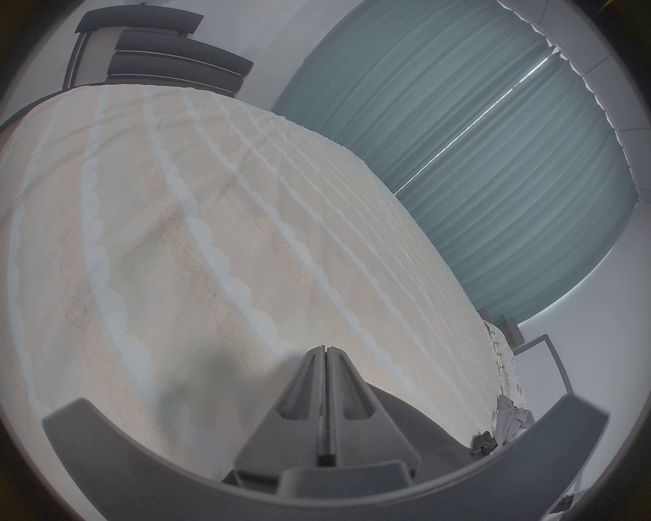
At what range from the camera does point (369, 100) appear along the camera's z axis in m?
1.133

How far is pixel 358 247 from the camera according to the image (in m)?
0.274

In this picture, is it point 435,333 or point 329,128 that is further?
point 329,128

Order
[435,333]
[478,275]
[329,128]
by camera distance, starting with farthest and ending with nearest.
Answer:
[329,128] > [478,275] > [435,333]

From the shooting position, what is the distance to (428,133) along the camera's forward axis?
3.384 feet

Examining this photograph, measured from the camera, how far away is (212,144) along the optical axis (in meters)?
0.192

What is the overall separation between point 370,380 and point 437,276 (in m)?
0.555

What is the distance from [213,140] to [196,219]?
16.8cm

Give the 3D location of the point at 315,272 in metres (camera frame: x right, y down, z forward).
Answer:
(-0.009, 0.012, 0.182)

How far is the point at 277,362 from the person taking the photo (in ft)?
0.354

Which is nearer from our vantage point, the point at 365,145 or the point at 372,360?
the point at 372,360

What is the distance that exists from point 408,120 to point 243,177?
1523 mm

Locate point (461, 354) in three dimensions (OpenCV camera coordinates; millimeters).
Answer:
(344, 236, 337)

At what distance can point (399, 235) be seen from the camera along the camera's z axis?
0.489 metres

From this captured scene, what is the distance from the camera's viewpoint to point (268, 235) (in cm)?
16.8

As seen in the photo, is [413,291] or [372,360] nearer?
[372,360]

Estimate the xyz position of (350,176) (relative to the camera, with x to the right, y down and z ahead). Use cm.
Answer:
(8.5, -27.2, 53.3)

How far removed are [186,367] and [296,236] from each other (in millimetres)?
156

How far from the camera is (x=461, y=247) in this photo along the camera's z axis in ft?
3.947

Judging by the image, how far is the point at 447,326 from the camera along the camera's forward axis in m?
0.364

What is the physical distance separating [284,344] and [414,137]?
1.588 metres

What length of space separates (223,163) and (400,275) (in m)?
0.344

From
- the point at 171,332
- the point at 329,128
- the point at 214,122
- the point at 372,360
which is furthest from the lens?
the point at 329,128
